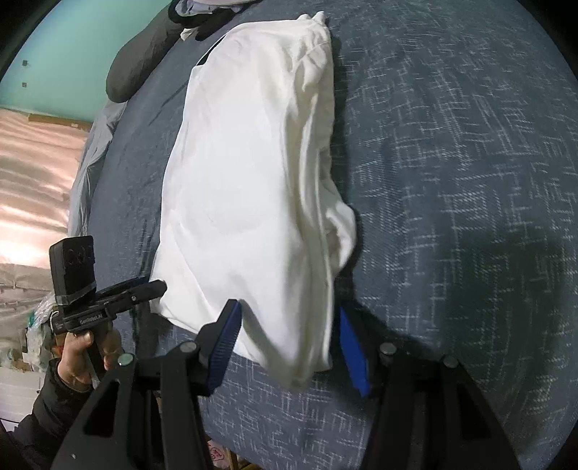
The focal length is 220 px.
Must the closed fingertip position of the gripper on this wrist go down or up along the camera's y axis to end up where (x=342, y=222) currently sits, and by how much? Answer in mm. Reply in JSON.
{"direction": "up", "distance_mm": 49}

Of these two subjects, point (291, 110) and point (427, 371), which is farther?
point (291, 110)

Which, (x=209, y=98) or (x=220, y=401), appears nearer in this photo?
(x=220, y=401)

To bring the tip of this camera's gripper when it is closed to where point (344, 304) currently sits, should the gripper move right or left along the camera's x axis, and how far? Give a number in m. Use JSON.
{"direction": "right", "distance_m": 0.029}

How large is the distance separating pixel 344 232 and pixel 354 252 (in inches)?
0.50

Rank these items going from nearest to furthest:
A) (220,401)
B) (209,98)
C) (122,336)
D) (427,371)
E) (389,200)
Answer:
(427,371), (389,200), (220,401), (209,98), (122,336)

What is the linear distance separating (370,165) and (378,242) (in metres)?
0.047

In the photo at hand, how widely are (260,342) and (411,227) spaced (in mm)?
104

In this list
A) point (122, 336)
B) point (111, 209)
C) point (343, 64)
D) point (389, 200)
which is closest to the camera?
point (389, 200)

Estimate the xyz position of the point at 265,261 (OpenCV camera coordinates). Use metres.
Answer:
(-0.013, 0.008, 0.121)

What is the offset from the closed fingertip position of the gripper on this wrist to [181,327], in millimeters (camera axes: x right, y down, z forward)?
(-111, 45, 70)

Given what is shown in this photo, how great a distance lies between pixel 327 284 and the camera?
0.118 meters

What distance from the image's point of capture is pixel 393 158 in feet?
0.365

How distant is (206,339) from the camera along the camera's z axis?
8.6 centimetres

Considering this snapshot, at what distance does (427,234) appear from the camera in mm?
95

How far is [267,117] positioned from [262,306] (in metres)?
0.121

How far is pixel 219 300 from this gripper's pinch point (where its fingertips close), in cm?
5.1

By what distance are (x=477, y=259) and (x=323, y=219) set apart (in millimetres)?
85

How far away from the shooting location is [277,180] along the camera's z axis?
0.120 m

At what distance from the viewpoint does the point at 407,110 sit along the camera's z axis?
10.8 cm

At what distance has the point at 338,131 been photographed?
13.6cm

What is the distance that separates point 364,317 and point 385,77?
0.543ft

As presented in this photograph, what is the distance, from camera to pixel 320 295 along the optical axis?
0.386 feet

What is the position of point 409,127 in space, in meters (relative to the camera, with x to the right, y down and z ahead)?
(0.073, -0.073, 0.107)

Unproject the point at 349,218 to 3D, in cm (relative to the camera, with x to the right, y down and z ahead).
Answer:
(3.2, -1.5, 11.6)

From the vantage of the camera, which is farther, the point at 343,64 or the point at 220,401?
the point at 220,401

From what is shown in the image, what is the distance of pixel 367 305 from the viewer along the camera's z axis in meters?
0.108
